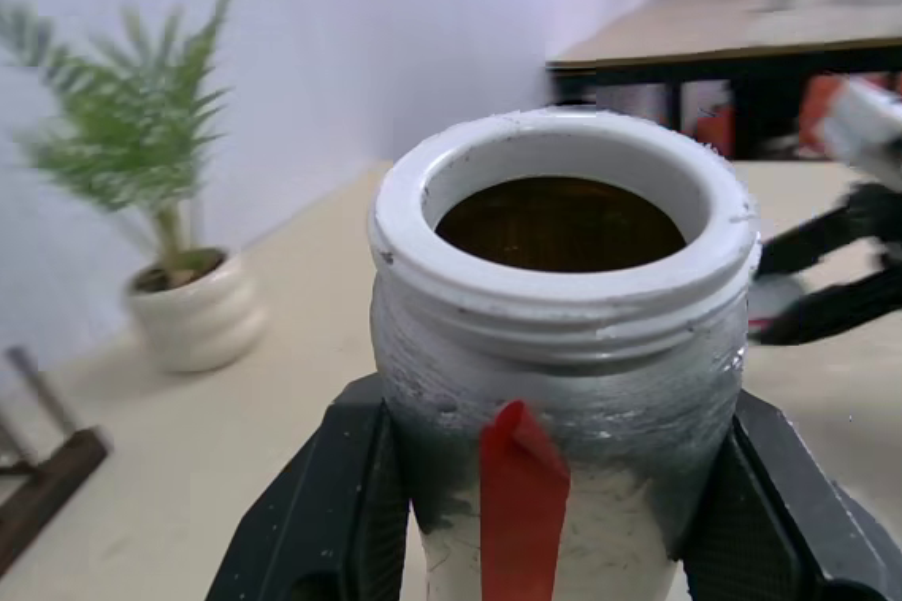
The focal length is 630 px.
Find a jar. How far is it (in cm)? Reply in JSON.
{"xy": [598, 381], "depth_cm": 5.8}
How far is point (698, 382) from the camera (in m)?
0.062
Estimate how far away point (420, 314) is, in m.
0.061
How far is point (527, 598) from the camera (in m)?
0.079
